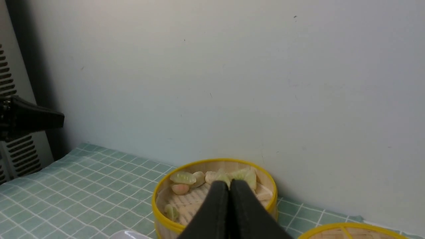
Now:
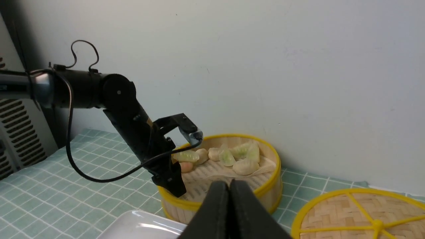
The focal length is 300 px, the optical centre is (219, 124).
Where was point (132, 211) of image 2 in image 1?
[125, 231]
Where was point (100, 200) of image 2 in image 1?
[93, 218]
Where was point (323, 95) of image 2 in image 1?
[322, 128]
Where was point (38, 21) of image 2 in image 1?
[48, 35]
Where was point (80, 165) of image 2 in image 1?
[75, 180]
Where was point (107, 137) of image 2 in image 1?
[104, 153]
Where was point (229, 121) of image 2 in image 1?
[228, 146]
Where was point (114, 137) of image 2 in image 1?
[111, 154]
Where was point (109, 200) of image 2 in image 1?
[102, 218]
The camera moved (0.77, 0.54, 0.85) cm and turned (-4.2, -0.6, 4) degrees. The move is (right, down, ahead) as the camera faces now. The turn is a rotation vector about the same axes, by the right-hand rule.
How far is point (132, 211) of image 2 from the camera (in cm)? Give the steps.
Match in image 1: (125, 231)
Lens distortion: small
Corrected for the turn = (125, 231) rotated by (4.2, 0.6, -4) degrees = (137, 212)
Shift in x = 137 − 132 = 5 px, too small to triangulate
Depth by eye ≈ 61.7 cm
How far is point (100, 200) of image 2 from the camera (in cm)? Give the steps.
Match in image 1: (93, 218)
Lens distortion: small
Corrected for the turn = (93, 218) rotated by (4.2, 0.6, -4) degrees = (105, 202)
Shift in x = 105 − 100 = 5 px, too small to triangulate
Depth by eye ≈ 71.5 cm
